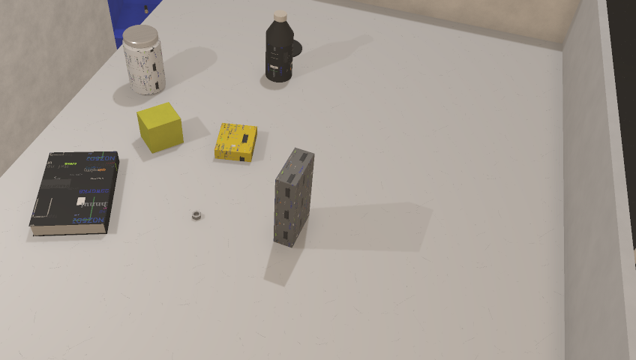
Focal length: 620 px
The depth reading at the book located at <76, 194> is 1.17 meters.
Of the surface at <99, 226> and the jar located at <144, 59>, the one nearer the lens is the surface at <99, 226>.
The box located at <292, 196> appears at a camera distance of 1.06 meters.
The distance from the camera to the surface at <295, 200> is 1.07 meters.
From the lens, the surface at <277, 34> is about 1.42 meters away.
